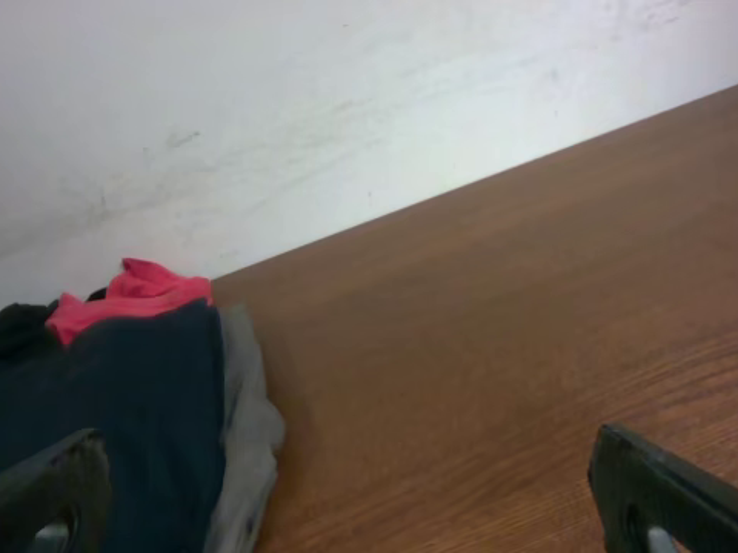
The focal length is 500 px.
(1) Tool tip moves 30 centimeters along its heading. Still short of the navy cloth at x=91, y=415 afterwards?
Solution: No.
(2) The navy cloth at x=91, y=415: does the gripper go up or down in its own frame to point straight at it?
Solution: Down.
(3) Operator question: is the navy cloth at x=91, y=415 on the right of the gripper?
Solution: No.
